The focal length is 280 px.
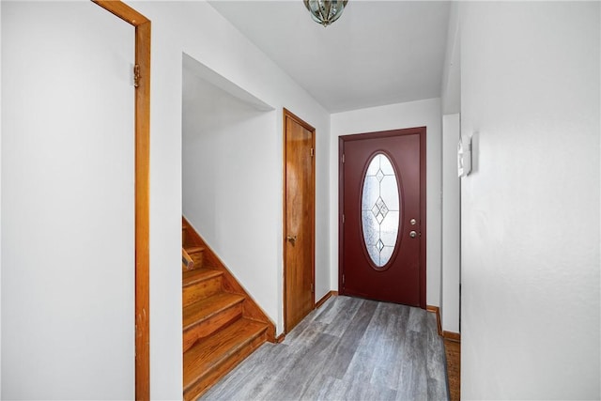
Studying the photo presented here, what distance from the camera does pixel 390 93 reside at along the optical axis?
3.07 metres

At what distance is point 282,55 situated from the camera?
2.33 m

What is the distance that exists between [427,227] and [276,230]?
6.10 feet

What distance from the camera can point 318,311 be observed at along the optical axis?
3240mm

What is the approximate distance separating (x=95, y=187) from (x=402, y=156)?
121 inches

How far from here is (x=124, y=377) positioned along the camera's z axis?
49.4 inches

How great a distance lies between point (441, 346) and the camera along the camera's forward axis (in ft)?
8.03

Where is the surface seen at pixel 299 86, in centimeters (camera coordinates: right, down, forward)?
(-1, -117, 290)

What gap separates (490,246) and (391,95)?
2.75 meters

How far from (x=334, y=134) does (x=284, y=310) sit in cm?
231

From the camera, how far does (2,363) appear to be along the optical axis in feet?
3.01

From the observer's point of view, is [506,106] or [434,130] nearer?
[506,106]

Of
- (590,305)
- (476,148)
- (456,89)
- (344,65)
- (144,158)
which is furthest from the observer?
(344,65)

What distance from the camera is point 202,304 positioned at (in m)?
2.45

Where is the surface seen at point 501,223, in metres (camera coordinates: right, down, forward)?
(0.46, 0.05, 0.65)

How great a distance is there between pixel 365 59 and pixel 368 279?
2.52 metres

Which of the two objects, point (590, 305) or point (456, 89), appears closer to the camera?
point (590, 305)

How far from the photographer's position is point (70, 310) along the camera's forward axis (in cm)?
108

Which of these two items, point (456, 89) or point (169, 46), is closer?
point (169, 46)

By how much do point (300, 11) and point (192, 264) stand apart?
5.40ft

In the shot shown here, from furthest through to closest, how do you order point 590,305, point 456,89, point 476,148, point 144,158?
point 456,89 → point 144,158 → point 476,148 → point 590,305

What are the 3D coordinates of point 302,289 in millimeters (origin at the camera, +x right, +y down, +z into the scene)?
(25, 952, 3002)

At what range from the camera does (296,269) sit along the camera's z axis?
286 cm
